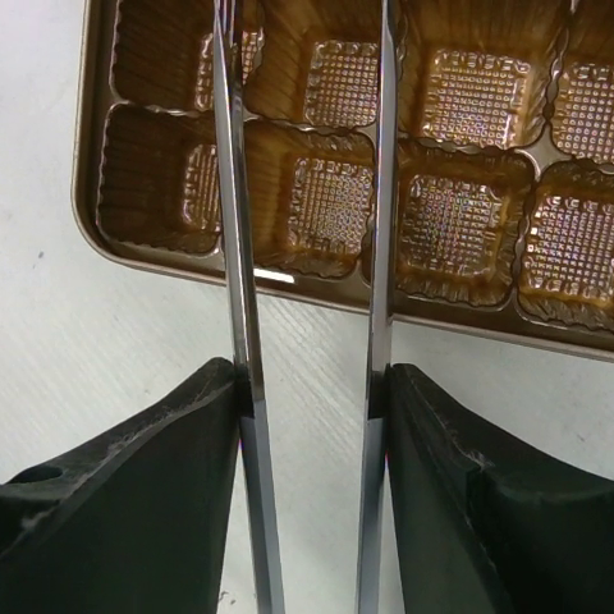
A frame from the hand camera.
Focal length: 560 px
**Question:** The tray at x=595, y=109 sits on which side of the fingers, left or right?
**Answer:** Going by the photo, right.

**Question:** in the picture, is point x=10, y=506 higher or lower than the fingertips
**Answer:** In the picture, point x=10, y=506 appears lower than the fingertips.

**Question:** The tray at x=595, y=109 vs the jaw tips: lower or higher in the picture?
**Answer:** In the picture, the tray at x=595, y=109 appears higher than the jaw tips.

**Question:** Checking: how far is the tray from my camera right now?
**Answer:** About 7.0 inches.

